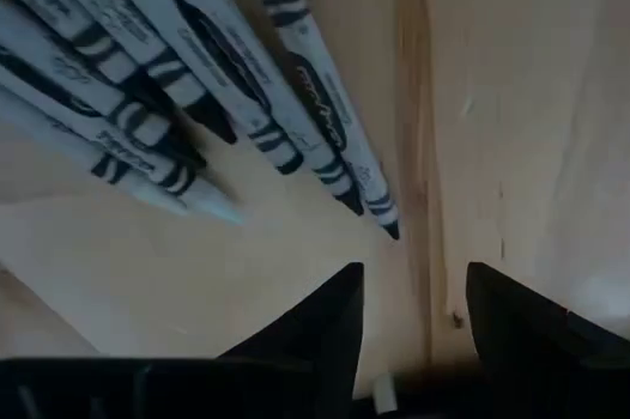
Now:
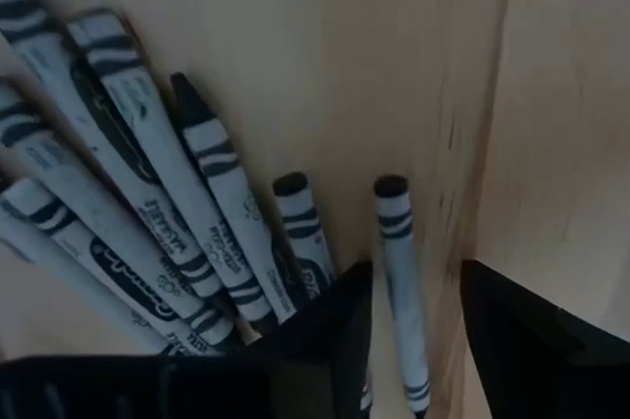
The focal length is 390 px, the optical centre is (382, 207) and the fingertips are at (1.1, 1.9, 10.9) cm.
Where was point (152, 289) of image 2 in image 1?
[51, 76]
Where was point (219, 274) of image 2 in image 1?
[124, 46]
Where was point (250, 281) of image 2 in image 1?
[167, 54]
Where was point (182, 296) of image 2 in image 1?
[94, 84]
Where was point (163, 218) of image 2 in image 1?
out of view
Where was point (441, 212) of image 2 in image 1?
out of view
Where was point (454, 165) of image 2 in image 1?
out of view
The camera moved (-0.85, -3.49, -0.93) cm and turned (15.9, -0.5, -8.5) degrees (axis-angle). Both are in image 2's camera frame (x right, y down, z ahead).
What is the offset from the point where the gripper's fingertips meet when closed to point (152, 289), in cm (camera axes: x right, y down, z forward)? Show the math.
Same point in image 1: (51, 76)
Lens distortion: small
Corrected for the turn = (51, 76) rotated by (-15.9, 0.5, 8.5) degrees = (92, 146)
Parallax in y = 146 − 289 = -143 px
Pixels from centre = 146 − 207 = -61 px
Depth = (focal length × move down − pixels from centre × move ahead) ÷ parallax = (390 × (-3.49) − (-61) × (-0.93)) ÷ (-143) = (-1361.1 − 56.73) ÷ (-143) = -1417.83 ÷ (-143) = 9.9 cm
Right of the camera = (x − centre x) × depth ÷ focal length = (152 − 382) × 9.9 ÷ 390 = -5.8 cm
Down from the camera = (y − centre y) × depth ÷ focal length = (289 − 207) × 9.9 ÷ 390 = 2.1 cm
From the fingertips = (right, down, depth) − fingertips = (-5.8, 2.1, 9.9) − (1.1, 1.9, 10.9) = (-6.9, 0.2, -1.0) cm
Is that point where the fingertips would close? no
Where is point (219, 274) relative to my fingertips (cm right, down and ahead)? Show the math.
Same point in image 1: (124, 46)
Lens distortion: small
Corrected for the turn = (124, 46) rotated by (-15.9, 0.5, 8.5) degrees = (166, 130)
Parallax in y = 130 − 274 = -144 px
Pixels from centre = 130 − 207 = -77 px
Depth = (focal length × move down − pixels from centre × move ahead) ÷ parallax = (390 × (-3.49) − (-77) × (-0.93)) ÷ (-144) = (-1361.1 − 71.61) ÷ (-144) = -1432.71 ÷ (-144) = 9.9 cm
Right of the camera = (x − centre x) × depth ÷ focal length = (219 − 382) × 9.9 ÷ 390 = -4.1 cm
Down from the camera = (y − centre y) × depth ÷ focal length = (274 − 207) × 9.9 ÷ 390 = 1.7 cm
From the fingertips = (right, down, depth) − fingertips = (-4.1, 1.7, 9.9) − (1.1, 1.9, 10.9) = (-5.2, -0.2, -1.0) cm
Is that point where the fingertips would close? no
